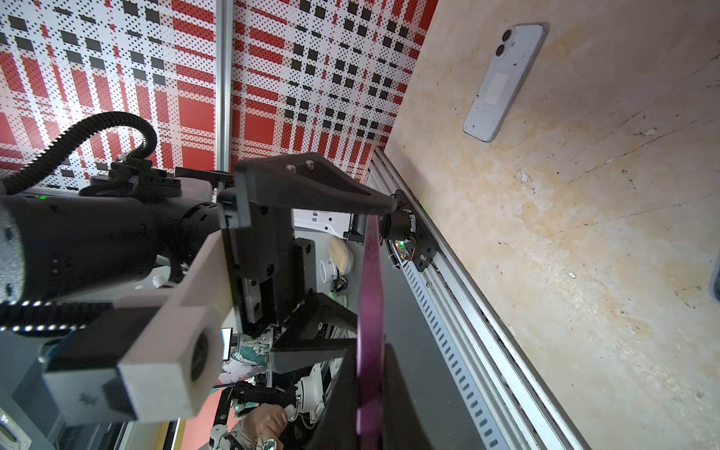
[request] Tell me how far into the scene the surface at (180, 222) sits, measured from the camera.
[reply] The camera is 186 mm from the surface at (180, 222).
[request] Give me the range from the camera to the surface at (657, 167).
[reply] Depth: 223 mm.
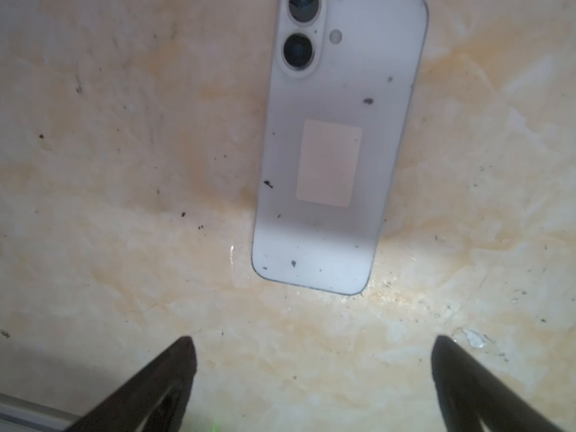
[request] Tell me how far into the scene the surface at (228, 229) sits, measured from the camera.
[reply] The camera is 154 mm from the surface at (228, 229).
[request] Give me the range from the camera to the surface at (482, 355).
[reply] Depth: 145 mm.
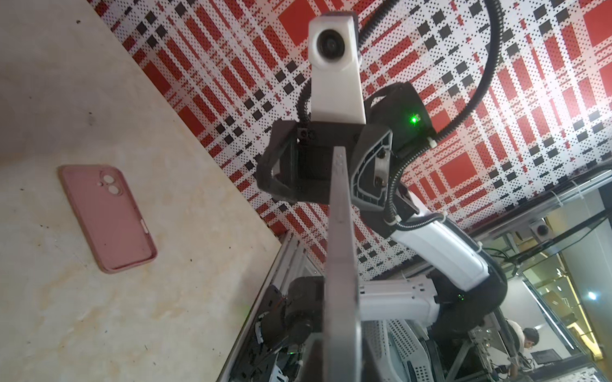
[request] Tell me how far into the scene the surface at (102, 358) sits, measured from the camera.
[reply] The camera is 337 mm from the surface at (102, 358).
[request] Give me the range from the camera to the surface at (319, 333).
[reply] Depth: 449 mm.
